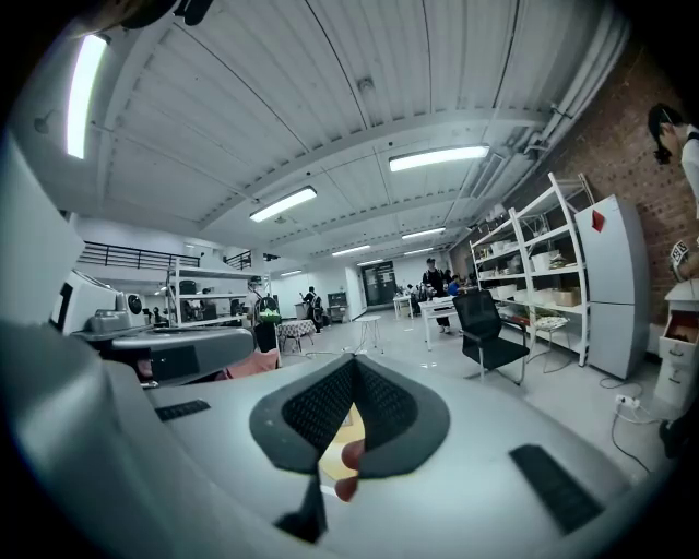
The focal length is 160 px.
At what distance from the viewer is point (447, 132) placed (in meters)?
1.503

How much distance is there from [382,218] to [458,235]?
2782 mm

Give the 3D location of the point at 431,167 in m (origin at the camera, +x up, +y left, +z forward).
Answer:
(1.680, -1.257, 2.210)

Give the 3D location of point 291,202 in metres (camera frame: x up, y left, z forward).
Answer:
(0.990, 0.873, 2.128)

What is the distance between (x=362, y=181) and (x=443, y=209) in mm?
2430

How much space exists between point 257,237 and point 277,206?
2.166 meters

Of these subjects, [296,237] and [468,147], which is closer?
[468,147]

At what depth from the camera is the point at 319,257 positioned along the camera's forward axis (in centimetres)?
524.1

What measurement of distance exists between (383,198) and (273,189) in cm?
202.8

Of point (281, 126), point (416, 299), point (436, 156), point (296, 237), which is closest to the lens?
point (281, 126)

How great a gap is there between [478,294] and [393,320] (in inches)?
165.34

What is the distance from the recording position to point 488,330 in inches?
53.44

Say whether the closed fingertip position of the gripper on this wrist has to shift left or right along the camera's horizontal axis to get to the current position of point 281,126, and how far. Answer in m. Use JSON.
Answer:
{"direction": "left", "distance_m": 0.743}

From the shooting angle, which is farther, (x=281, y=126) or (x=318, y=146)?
(x=318, y=146)

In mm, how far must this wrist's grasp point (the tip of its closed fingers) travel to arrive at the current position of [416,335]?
3898

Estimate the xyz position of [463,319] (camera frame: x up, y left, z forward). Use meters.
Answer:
(-0.472, -1.117, 1.446)

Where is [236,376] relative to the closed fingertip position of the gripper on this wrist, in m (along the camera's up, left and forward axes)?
(-1.029, 1.212, 1.228)

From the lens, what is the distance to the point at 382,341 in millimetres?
3543

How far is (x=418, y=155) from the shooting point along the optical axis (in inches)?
59.92

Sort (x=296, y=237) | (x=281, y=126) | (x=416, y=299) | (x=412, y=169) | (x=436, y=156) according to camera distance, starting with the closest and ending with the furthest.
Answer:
(x=281, y=126) → (x=436, y=156) → (x=412, y=169) → (x=296, y=237) → (x=416, y=299)

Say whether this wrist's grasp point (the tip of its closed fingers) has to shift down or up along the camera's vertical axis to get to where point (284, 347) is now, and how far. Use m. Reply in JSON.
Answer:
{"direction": "down", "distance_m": 1.831}

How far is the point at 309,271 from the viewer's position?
5499mm

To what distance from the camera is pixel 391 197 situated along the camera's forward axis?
3036 millimetres

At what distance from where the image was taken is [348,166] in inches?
82.96

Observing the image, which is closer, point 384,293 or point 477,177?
point 477,177

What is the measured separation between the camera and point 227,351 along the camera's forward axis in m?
0.092

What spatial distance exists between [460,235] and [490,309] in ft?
13.602
